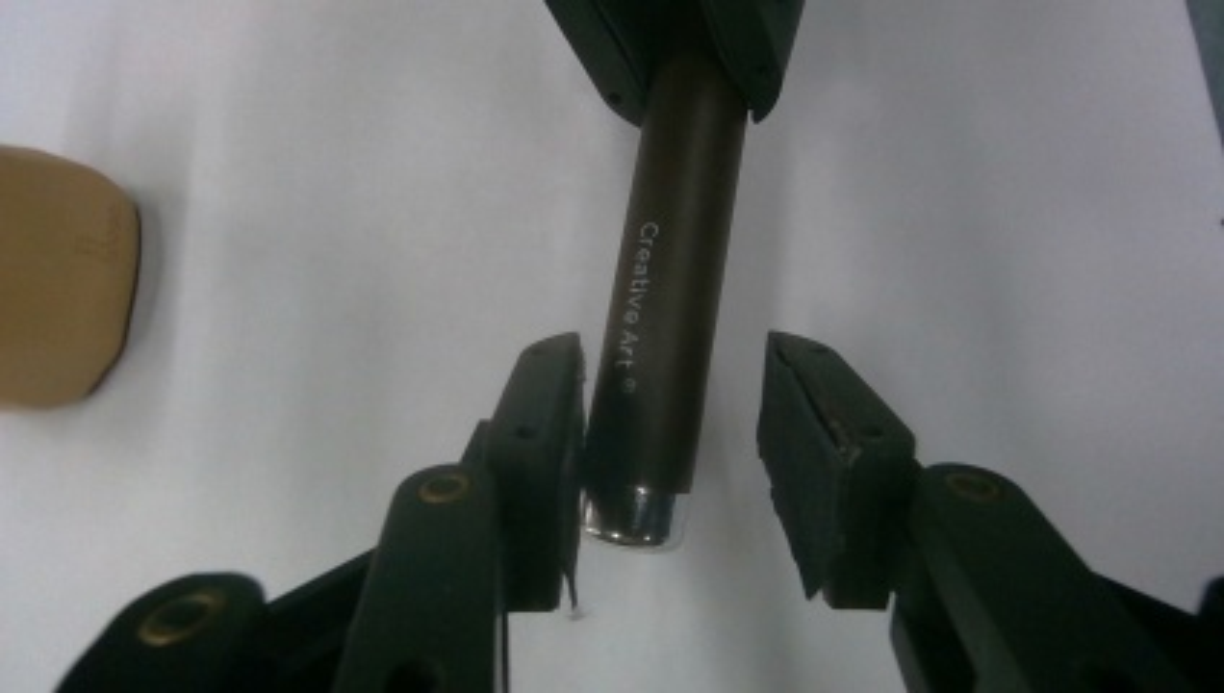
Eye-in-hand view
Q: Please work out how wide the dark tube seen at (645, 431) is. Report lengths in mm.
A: The dark tube seen at (645, 431): about 17 mm.
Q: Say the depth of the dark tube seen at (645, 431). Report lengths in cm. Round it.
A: Estimated at 10 cm.
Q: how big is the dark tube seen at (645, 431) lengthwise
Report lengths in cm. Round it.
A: 8 cm, roughly.
